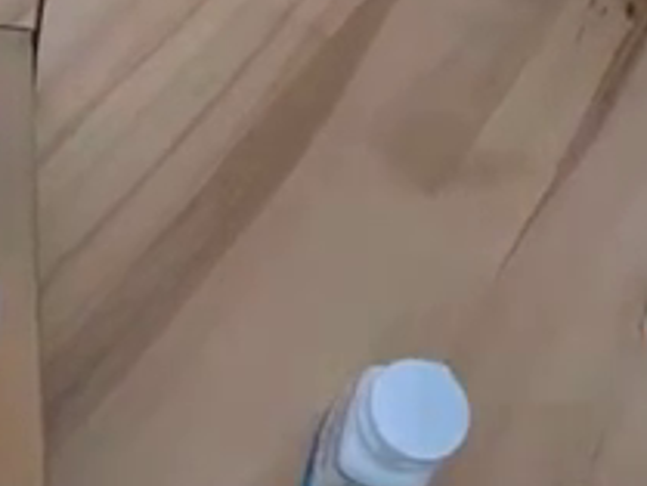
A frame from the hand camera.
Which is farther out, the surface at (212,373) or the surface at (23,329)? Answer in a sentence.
Between the surface at (23,329) and the surface at (212,373), the one that lies farther from the camera is the surface at (212,373).

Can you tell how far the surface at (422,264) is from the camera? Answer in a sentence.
The distance between the lens and the surface at (422,264) is 19.4 inches.

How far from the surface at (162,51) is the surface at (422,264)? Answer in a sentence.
Measured in 3D, the distance from the surface at (422,264) to the surface at (162,51) is 6.5 inches.

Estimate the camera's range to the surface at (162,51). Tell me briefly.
The surface at (162,51) is at a depth of 19.9 inches.

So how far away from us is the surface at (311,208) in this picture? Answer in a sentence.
The z-distance from the camera to the surface at (311,208) is 19.3 inches.

